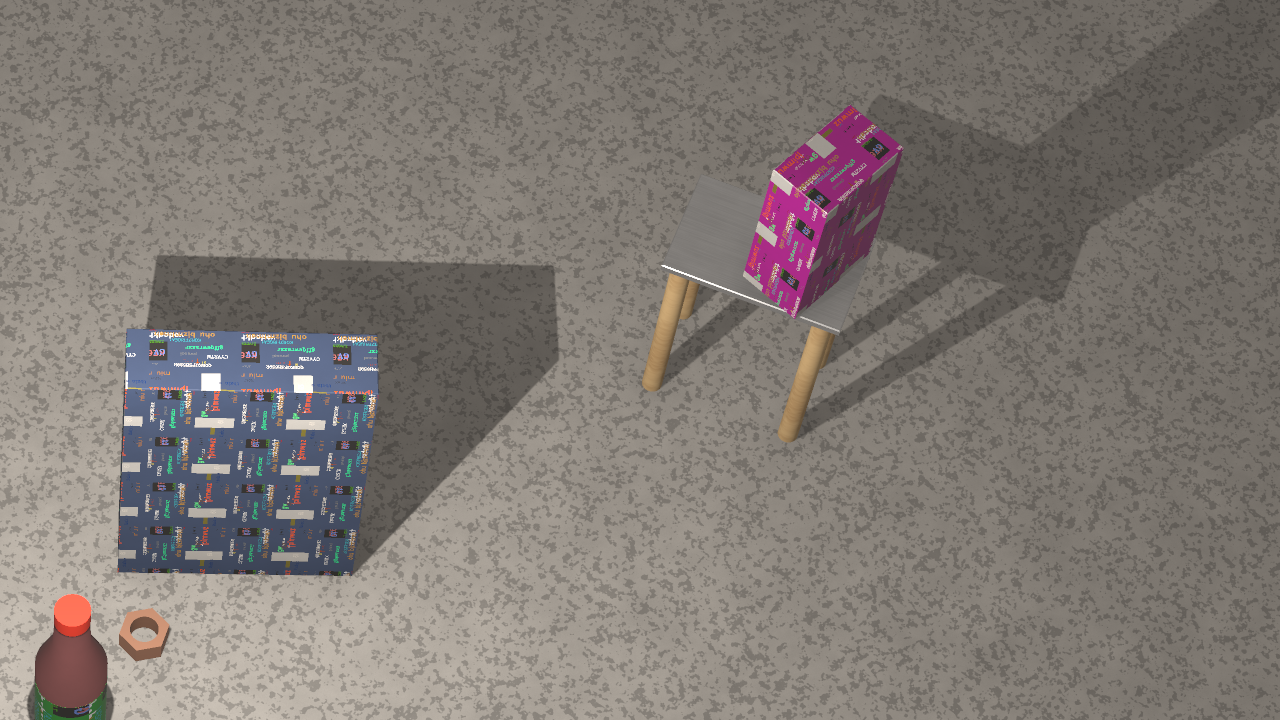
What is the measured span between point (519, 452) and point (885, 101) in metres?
0.560

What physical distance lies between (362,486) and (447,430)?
241mm

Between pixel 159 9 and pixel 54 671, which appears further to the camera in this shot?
pixel 159 9

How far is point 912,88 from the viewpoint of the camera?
3.829 meters

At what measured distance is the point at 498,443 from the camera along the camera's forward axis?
11.638 ft

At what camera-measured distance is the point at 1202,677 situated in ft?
11.536

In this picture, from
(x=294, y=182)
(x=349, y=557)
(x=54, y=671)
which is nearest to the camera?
(x=54, y=671)

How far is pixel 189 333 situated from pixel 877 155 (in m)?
0.608

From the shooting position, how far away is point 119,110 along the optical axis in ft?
12.096

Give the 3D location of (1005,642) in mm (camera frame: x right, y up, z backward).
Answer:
(332, -256, -3508)

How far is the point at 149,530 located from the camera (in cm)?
336.3

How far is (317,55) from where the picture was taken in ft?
12.311

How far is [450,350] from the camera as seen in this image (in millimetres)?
3594

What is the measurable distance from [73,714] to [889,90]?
108.9cm

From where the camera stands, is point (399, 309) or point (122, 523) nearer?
point (122, 523)

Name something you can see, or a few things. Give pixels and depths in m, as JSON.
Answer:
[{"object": "bottle", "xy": [71, 667], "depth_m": 3.182}]

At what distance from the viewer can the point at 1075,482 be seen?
3609 mm

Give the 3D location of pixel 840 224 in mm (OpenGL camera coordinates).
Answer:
(173, 117, -3328)
